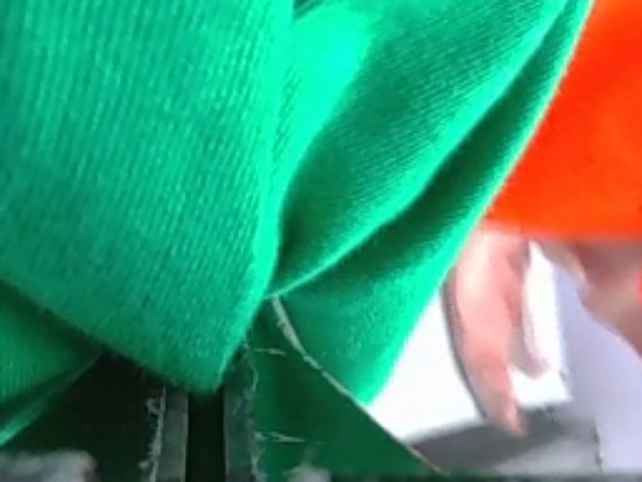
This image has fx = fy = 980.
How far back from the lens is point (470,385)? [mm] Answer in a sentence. The camera sees point (470,385) at a depth of 678 mm.
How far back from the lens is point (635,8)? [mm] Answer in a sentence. The camera sees point (635,8) at a depth of 413 mm.
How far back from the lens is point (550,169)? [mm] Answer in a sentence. The camera sees point (550,169) at a depth of 424 mm.
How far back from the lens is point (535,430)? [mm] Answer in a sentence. The camera sees point (535,430) at a depth of 778 mm.
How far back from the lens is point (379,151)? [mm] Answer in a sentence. The camera sees point (379,151) at a depth of 98 mm.
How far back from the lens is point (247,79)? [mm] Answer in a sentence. The camera sees point (247,79) at a depth of 80 mm.
